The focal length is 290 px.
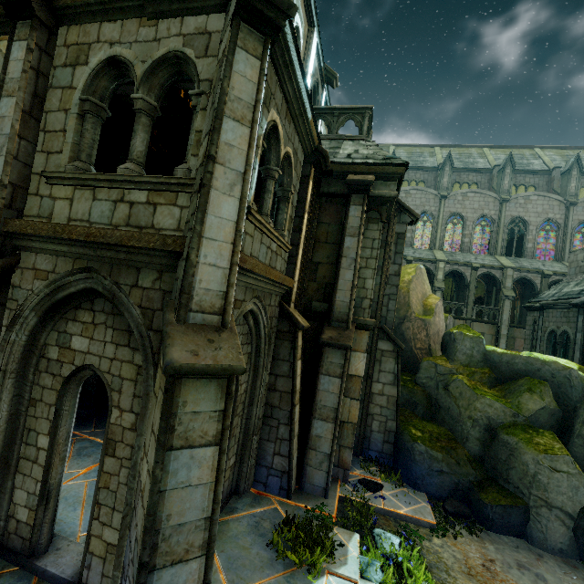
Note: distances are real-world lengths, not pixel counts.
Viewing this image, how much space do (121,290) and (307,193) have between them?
4.86m

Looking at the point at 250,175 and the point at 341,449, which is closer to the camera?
the point at 250,175

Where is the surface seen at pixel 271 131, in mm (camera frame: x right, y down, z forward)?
(-378, -2946, 5371)

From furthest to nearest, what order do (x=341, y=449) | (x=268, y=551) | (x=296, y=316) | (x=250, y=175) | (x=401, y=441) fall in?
(x=401, y=441), (x=341, y=449), (x=296, y=316), (x=268, y=551), (x=250, y=175)

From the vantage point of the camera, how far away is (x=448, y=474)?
783cm

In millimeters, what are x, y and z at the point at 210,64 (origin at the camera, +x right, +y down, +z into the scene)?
(-1077, -3001, 3850)

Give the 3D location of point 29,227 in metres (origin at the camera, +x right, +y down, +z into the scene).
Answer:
(-3.63, -0.89, 4.04)

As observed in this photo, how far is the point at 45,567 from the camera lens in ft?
13.6

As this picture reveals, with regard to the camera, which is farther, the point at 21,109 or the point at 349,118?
the point at 349,118

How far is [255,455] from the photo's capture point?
6805mm

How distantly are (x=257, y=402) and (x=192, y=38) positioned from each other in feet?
21.5

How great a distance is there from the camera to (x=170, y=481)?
289 centimetres

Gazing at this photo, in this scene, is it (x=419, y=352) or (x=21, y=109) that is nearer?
(x=21, y=109)

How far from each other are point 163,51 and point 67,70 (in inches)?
65.6

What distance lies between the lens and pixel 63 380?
14.3 feet

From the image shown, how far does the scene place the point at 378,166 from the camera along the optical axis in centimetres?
786

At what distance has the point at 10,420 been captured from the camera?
4.38 meters

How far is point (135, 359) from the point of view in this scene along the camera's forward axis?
4.10 metres

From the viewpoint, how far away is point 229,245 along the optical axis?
3527 millimetres

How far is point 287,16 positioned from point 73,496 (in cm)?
872

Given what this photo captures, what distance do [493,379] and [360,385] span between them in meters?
4.81

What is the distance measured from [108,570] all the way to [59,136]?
6.17 metres

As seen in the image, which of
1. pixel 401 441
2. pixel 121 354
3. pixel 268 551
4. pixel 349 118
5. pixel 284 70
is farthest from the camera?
pixel 349 118
